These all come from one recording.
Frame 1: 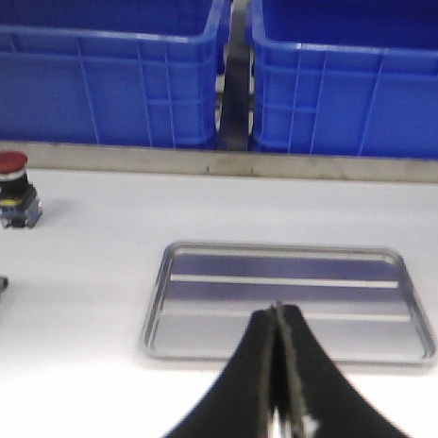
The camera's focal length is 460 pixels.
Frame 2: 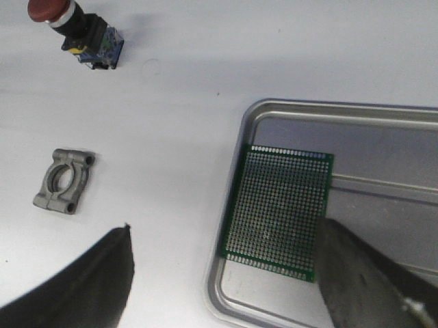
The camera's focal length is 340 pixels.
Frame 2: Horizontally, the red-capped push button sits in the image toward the left.
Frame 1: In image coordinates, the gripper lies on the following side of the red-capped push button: right.
